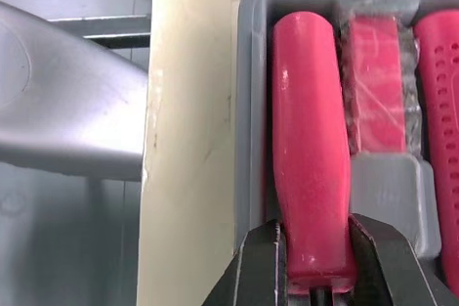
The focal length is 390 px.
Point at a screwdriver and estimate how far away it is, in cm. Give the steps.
Position in the image: (311, 149)
Opposite edges: (285, 228), (347, 225)
Size in the image = √((347 − 285)² + (228 − 225)²) = 62 px
Physical size ≈ 1.5 cm
Distance from the camera = focal length × physical size / size in the image = 390 × 1.5 / 62 = 9.4 cm
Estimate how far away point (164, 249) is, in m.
0.124
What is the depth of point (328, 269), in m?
0.087
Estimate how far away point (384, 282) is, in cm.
6.8
